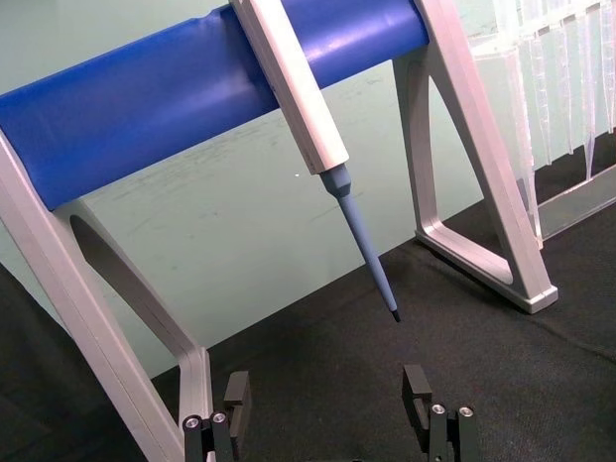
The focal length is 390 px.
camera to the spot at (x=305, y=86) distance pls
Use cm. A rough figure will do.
Looks like 22 centimeters.

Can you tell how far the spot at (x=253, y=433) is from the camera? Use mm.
Its depth is about 291 millimeters.

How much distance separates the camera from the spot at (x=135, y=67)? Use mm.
About 228 millimeters from the camera.

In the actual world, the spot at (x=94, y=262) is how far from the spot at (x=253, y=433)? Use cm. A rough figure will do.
Around 17 centimeters, point to point.

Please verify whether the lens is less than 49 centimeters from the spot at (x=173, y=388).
Yes

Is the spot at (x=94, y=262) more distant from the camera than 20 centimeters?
Yes

